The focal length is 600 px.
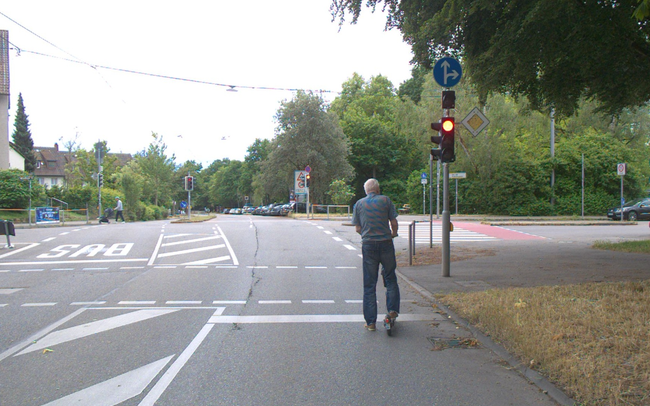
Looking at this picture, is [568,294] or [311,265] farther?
[311,265]

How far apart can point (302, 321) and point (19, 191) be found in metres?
32.6

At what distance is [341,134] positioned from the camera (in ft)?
171

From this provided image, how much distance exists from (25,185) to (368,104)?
145 ft

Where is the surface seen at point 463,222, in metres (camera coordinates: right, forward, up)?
(7.78, 33.63, -1.05)

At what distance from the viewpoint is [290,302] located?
370 inches

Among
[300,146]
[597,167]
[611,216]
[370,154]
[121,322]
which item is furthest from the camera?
[370,154]

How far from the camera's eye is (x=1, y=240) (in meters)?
22.4

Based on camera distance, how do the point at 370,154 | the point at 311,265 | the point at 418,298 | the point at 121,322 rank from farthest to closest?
1. the point at 370,154
2. the point at 311,265
3. the point at 418,298
4. the point at 121,322

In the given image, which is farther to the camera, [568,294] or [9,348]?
[568,294]

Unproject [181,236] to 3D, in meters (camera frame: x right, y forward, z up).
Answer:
(-5.63, 23.69, -1.25)

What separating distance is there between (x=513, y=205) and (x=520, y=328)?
37.8 meters

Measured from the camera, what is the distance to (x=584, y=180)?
42.8 meters

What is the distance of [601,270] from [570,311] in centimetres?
602

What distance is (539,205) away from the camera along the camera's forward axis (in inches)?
1656

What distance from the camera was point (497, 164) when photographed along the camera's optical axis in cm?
4225

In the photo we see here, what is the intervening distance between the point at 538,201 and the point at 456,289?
3457 cm

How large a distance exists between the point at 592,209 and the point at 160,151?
41.6 meters

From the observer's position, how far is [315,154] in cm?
5023

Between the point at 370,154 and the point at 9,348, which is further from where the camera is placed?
the point at 370,154

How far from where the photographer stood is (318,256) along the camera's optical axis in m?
16.6

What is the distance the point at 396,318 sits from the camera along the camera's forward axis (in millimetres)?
7394

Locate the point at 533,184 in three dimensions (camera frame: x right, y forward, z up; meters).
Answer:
(14.75, 42.02, 1.22)
